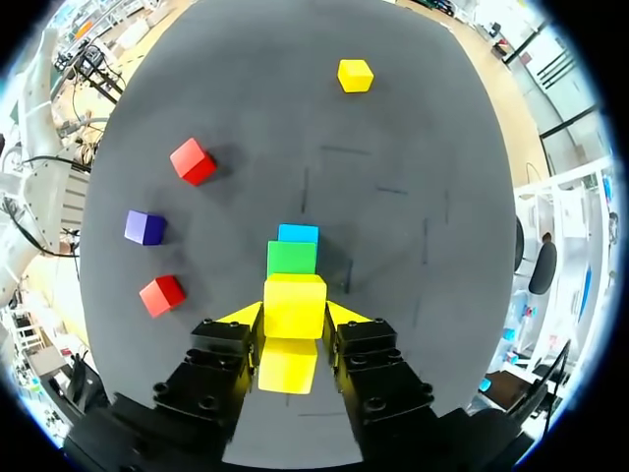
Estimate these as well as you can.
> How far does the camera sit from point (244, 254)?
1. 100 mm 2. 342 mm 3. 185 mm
3.
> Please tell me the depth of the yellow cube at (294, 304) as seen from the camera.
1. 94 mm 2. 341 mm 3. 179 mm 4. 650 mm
1.
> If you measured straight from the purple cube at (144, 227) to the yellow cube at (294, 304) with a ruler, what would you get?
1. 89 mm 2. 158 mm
2.
